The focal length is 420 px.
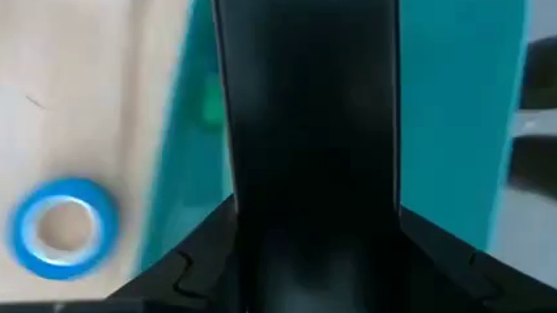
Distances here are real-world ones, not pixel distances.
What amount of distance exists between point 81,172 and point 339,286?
254 mm

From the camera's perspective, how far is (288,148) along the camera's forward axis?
74 mm

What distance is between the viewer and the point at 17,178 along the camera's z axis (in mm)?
277

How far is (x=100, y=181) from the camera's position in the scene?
292 mm

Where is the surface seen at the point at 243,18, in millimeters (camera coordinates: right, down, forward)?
(-6, -22, 67)

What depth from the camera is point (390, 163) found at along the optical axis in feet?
0.244

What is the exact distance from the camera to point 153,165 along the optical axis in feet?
0.993

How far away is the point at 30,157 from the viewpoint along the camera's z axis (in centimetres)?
27.8

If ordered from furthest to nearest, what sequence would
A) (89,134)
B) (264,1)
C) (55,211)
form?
(89,134)
(55,211)
(264,1)

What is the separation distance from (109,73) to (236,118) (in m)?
0.251

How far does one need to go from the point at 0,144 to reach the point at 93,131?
0.190 feet

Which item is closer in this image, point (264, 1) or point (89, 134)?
point (264, 1)

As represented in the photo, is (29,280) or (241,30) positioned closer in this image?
(241,30)

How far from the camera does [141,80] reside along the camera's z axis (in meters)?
0.298

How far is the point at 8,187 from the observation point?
27.5 centimetres

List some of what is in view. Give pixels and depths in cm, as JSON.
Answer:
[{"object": "stapler", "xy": [305, 121], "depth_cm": 7.2}]

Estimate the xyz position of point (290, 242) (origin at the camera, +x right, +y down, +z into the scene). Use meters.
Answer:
(0.002, 0.016, 0.079)
